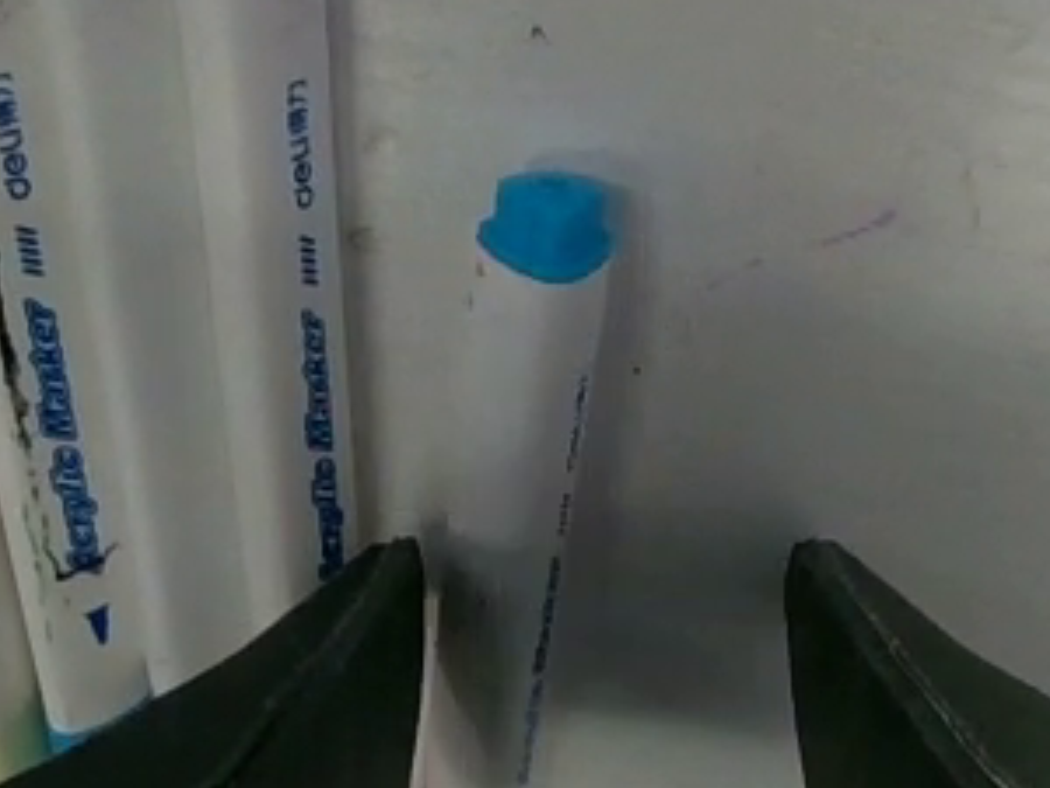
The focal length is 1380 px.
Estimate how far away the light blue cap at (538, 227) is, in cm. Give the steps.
Physical size ≈ 1.2 cm
Edge pixels: (481, 227), (610, 227)
Size in the image = 610 − 481 = 129 px
Distance = focal length × physical size / size in the image = 1380 × 1.2 / 129 = 12.8 cm
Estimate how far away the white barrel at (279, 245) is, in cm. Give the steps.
Physical size ≈ 1.2 cm
Edge pixels: (210, 251), (339, 240)
Size in the image = √((339 − 210)² + (251 − 240)²) = 129 px
Distance = focal length × physical size / size in the image = 1380 × 1.2 / 129 = 12.8 cm
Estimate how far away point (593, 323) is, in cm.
13.2
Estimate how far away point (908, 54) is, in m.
0.12
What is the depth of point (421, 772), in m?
0.16
